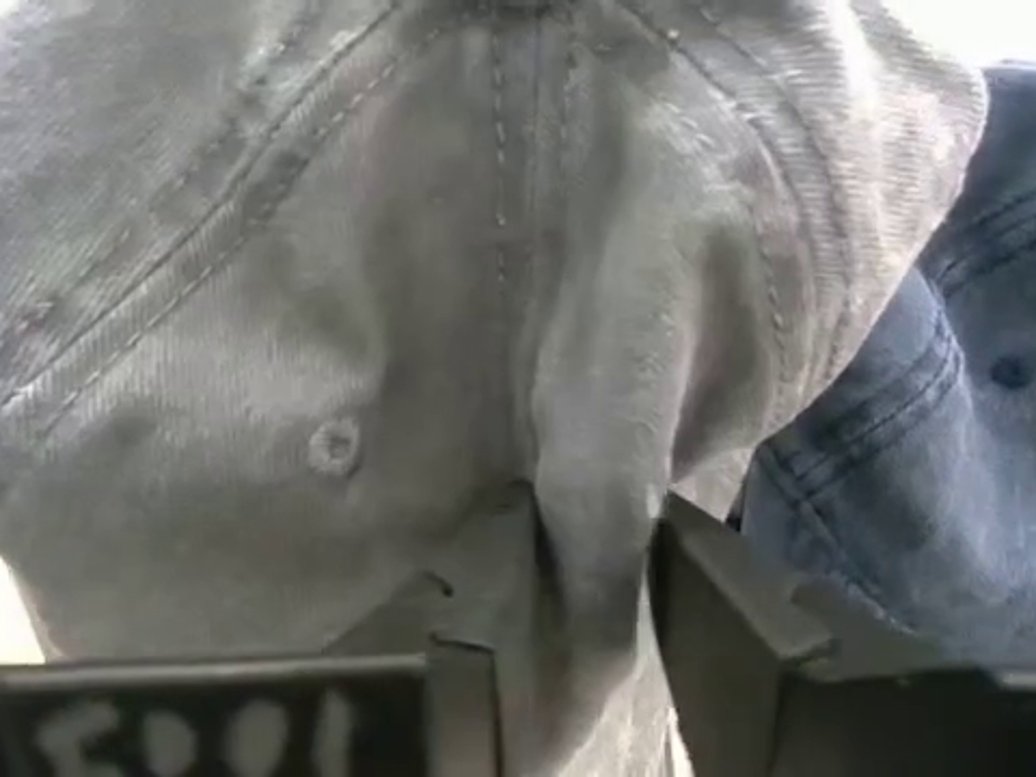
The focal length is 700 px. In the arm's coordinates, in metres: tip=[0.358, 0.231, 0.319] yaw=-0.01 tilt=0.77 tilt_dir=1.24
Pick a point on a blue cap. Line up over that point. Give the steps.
Blue cap: at (1006, 432)
Going straight down, the gripper lands at: (599, 517)
Gap right in the image: about 0.129 m
Gap up in the image: about 0.035 m
Image right, in the arm's axes = (cos(yaw), sin(yaw)) = (cos(-0.01), sin(-0.01)) = (1.000, -0.010)
Image up, in the arm's axes = (-sin(yaw), cos(yaw)) = (0.010, 1.000)
Move = gap right * image right + gap up * image up = 0.129 * (1.000, -0.010) + 0.035 * (0.010, 1.000) = (0.129, 0.034) m
Target = tip + move = (0.358, 0.231) + (0.129, 0.034) = (0.487, 0.265) m
Length of the move = sqrt(0.129^2 + 0.034^2) = 0.133 m
Lined up before the move (within 0.02 m)? 0.133 >= 0.02, so no
